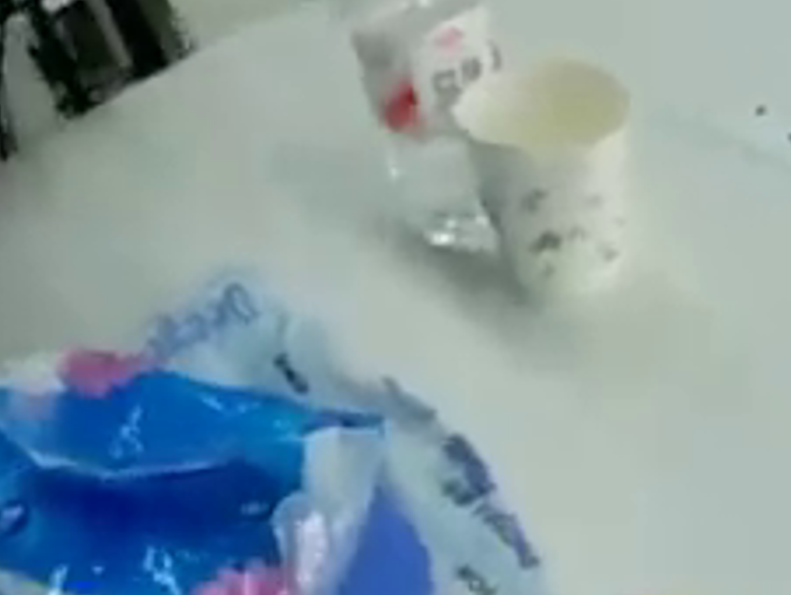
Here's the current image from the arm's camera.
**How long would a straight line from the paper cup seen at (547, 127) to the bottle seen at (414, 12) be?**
About 6.9 cm.

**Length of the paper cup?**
About 9.6 cm.

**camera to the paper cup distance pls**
About 27.4 cm.

